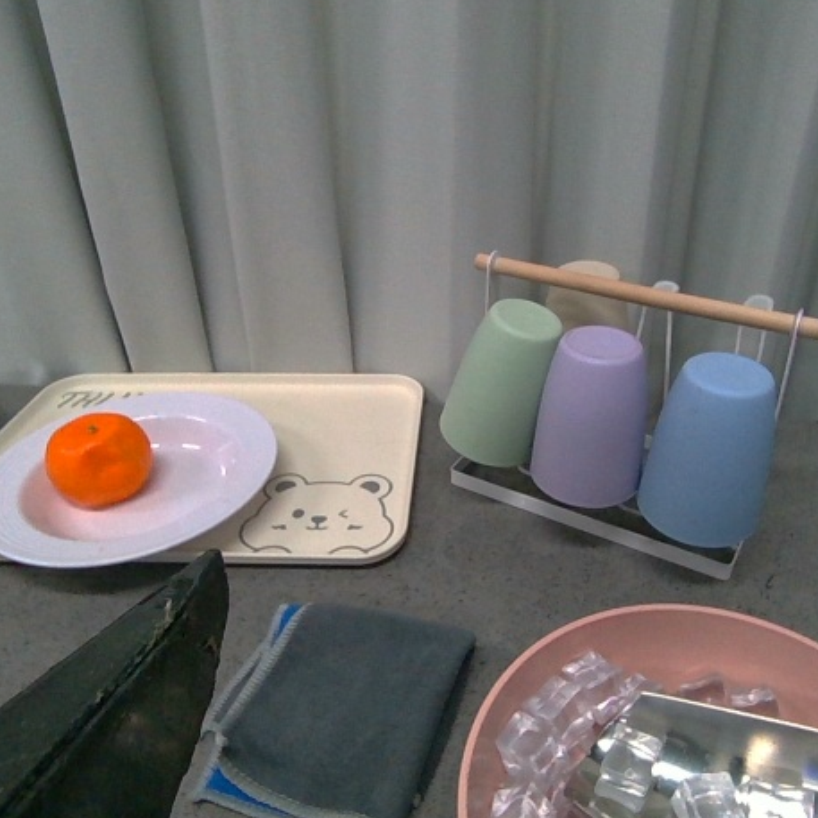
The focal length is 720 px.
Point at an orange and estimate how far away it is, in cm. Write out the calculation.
Location: (99, 455)
Endpoints: (98, 412), (98, 507)
Apparent size = 507 - 412 = 95 px
Actual size ≈ 7.5 cm
Depth = focal length × actual size / apparent size = 720 × 7.5 / 95 = 56.8 cm
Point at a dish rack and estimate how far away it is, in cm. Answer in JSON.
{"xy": [620, 525], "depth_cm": 53.4}
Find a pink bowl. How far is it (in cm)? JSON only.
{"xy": [675, 643], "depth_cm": 34.6}
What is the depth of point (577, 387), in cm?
45.0
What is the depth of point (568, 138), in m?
0.612
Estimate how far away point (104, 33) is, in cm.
54.4
